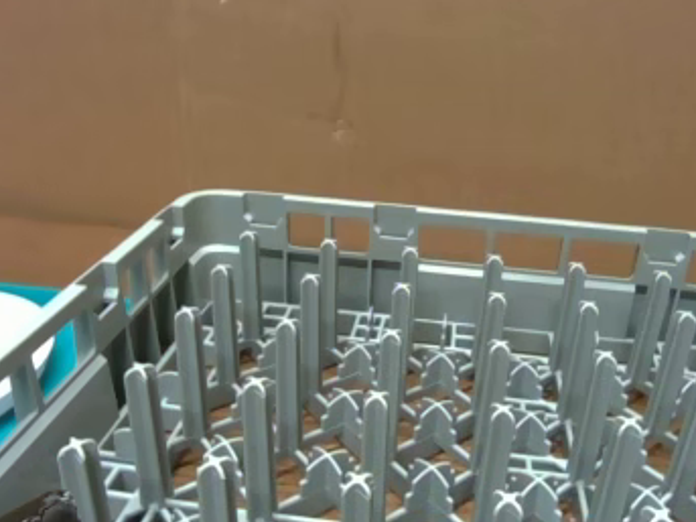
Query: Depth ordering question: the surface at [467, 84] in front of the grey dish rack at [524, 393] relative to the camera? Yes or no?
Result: no
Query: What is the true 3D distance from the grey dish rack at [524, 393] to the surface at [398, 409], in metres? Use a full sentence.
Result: A string stretched from the grey dish rack at [524, 393] to the surface at [398, 409] would measure 0.118m.
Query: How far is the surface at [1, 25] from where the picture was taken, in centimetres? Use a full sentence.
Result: The camera sees the surface at [1, 25] at a depth of 63.9cm.
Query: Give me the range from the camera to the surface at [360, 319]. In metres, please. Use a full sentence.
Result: From the lens, the surface at [360, 319] is about 0.491m away.
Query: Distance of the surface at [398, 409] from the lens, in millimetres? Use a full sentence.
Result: In this image, the depth of the surface at [398, 409] is roughly 360mm.
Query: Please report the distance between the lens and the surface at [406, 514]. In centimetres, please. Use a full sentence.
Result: In camera coordinates, the surface at [406, 514] has a depth of 31.3cm.
